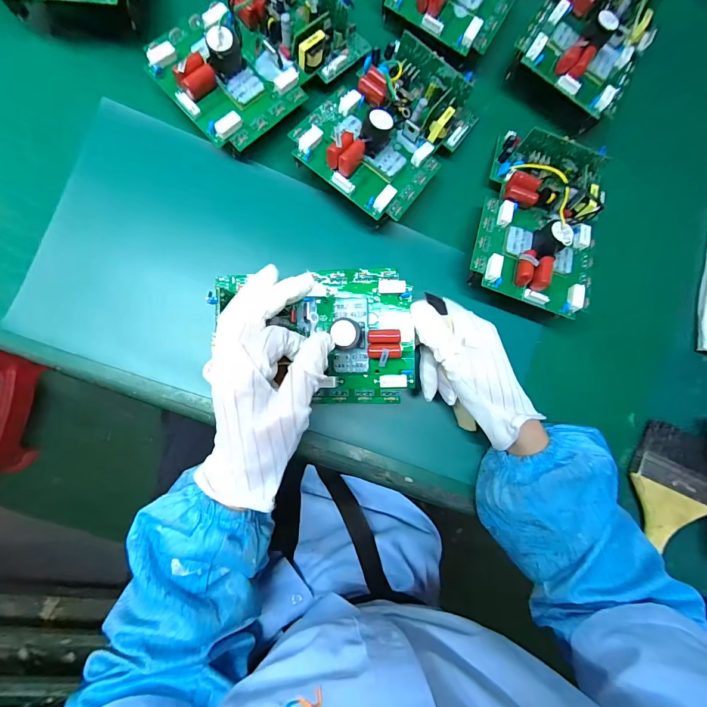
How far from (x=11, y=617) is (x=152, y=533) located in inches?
40.15

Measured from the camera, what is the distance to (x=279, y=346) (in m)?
0.24

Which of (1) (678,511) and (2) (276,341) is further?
(1) (678,511)

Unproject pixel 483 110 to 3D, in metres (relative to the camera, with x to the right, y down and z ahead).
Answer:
(0.142, -0.266, 0.395)

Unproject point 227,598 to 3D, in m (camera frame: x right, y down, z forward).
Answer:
(-0.098, 0.190, 0.280)

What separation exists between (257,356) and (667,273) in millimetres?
503

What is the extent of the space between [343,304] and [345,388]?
72 millimetres

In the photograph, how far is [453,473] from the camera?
350 mm

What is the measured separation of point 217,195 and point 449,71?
252 millimetres

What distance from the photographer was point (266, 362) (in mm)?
232

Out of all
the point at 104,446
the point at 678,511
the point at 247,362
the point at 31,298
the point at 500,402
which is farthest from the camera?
the point at 104,446

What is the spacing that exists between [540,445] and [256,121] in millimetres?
372

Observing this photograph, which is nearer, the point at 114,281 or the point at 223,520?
the point at 223,520

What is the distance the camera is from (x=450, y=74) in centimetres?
34.0

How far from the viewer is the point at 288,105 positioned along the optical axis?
33.0cm

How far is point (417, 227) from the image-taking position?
1.201ft

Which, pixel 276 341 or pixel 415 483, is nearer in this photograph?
pixel 276 341

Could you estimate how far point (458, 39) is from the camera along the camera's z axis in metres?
0.34

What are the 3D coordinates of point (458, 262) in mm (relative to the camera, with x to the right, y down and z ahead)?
(103, -90, 356)

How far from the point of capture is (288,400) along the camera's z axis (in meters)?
0.23

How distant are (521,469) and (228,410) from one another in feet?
0.79

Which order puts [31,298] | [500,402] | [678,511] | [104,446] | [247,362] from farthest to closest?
[104,446] → [678,511] → [31,298] → [500,402] → [247,362]

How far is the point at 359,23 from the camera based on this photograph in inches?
13.62
